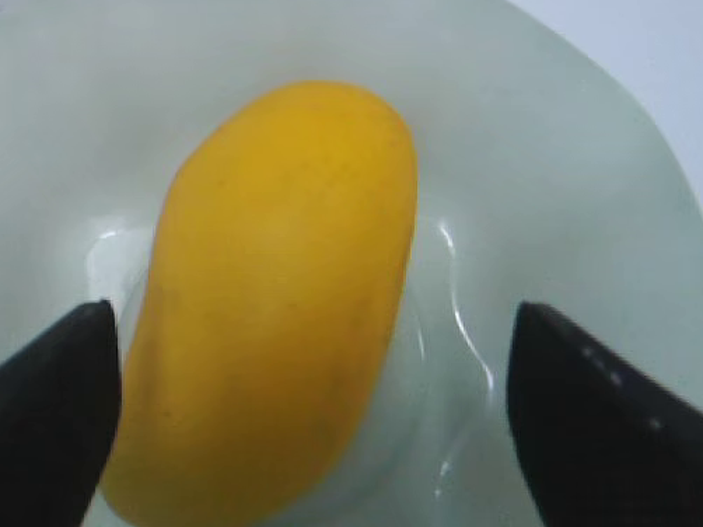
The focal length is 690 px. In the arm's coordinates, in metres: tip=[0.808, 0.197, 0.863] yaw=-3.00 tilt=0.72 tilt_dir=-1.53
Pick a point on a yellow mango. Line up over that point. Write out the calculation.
Yellow mango: pixel (284, 278)
Spot straight below the gripper: (297, 381)
Gap right in the picture ≈ -0.003 m
Gap up in the picture ≈ 0.023 m
Picture right, in the arm's axes = (cos(yaw), sin(yaw)) = (cos(-3.00), sin(-3.00)) = (-0.990, -0.141)
Picture up, in the arm's axes = (-sin(yaw), cos(yaw)) = (0.141, -0.990)
Move = gap right × picture right + gap up × picture up = -0.003 × (-0.990, -0.141) + 0.023 × (0.141, -0.990) = (0.006, -0.022) m
Target = tip + move = (0.808, 0.197) + (0.006, -0.022) = (0.814, 0.175) m
Length of the move = √(0.006² + (-0.022)²) = 0.023 m
Lined up before moving (within 0.02 m)? 0.023 ≥ 0.02, so no
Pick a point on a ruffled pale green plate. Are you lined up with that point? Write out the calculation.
Ruffled pale green plate: pixel (549, 136)
Spot straight below the gripper: (297, 381)
Gap right in the picture ≈ 0.065 m
Gap up in the picture ≈ 0.062 m
Picture right, in the arm's axes = (cos(yaw), sin(yaw)) = (cos(-3.00), sin(-3.00)) = (-0.990, -0.141)
Picture up, in the arm's axes = (-sin(yaw), cos(yaw)) = (0.141, -0.990)
Move = gap right × picture right + gap up × picture up = 0.065 × (-0.990, -0.141) + 0.062 × (0.141, -0.990) = (-0.056, -0.071) m
Target = tip + move = (0.808, 0.197) + (-0.056, -0.071) = (0.752, 0.126) m
Length of the move = √((-0.056)² + (-0.071)²) = 0.090 m
Lined up (within 0.02 m)? 0.090 ≥ 0.02, so no
